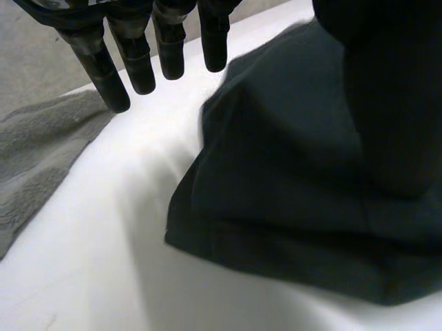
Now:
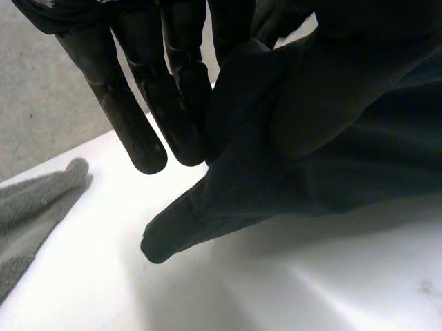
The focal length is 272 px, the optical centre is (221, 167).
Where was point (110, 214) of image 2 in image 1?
[143, 135]
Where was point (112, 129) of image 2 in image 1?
hidden
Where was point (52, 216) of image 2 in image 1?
[84, 135]
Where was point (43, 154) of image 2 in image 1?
[70, 83]
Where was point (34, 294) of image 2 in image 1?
[71, 202]
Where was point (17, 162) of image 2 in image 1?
[44, 89]
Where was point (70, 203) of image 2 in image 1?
[101, 125]
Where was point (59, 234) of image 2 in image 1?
[92, 152]
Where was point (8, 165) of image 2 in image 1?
[36, 91]
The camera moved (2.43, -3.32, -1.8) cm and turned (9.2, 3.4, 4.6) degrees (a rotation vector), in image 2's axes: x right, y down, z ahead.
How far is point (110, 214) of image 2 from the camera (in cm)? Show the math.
Same point in image 1: (143, 135)
Lens distortion: small
Without the rotation = (143, 135) rotated by (-9.2, -3.4, -4.6) degrees = (125, 186)
Shift in y = 186 - 214 = -28 px
Pixels from centre = 186 - 167 = 19 px
Depth = (focal length * move down - pixels from centre * move ahead) / shift = (272 * (-3.32) - 19 * (-1.8)) / (-28) = (-903.04 - (-34.2)) / (-28) = -868.84 / (-28) = 31.0 cm
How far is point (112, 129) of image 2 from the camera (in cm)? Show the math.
Same point in image 1: hidden, so can't triangulate
Depth: about 66.1 cm
